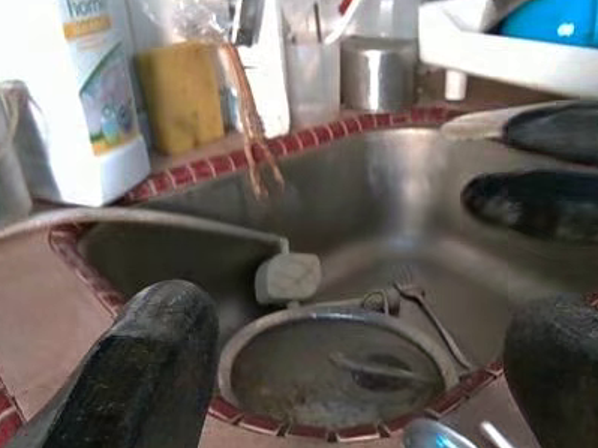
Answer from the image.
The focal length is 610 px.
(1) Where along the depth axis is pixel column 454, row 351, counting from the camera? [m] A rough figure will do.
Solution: 0.54 meters
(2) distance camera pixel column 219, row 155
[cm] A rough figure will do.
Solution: 56 centimeters
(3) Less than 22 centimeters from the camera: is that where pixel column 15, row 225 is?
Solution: No
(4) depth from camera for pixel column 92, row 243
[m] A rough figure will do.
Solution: 0.45 meters
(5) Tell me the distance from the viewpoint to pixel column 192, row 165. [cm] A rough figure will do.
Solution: 54 centimeters
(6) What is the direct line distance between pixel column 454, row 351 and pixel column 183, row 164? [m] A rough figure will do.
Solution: 0.30 meters
